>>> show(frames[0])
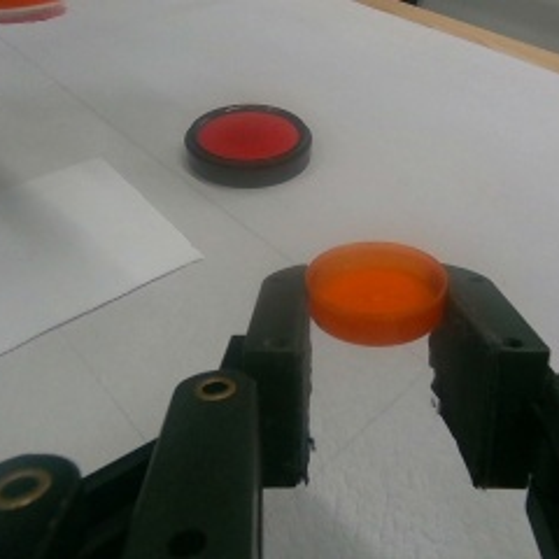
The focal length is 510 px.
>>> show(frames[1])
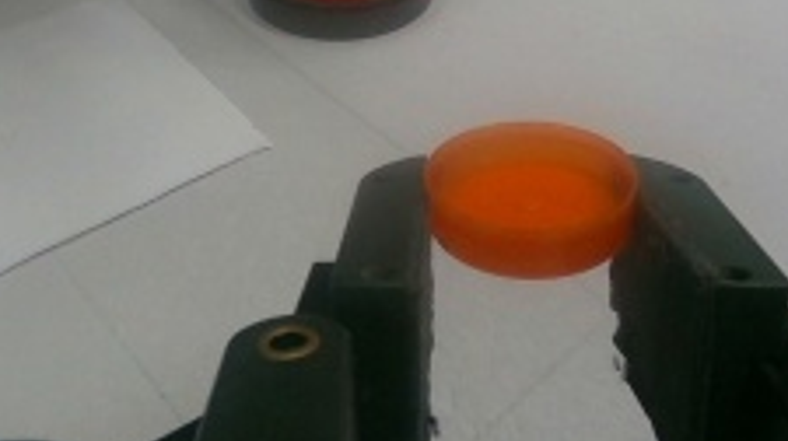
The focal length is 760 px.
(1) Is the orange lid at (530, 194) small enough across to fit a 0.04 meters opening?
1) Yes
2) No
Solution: 1)
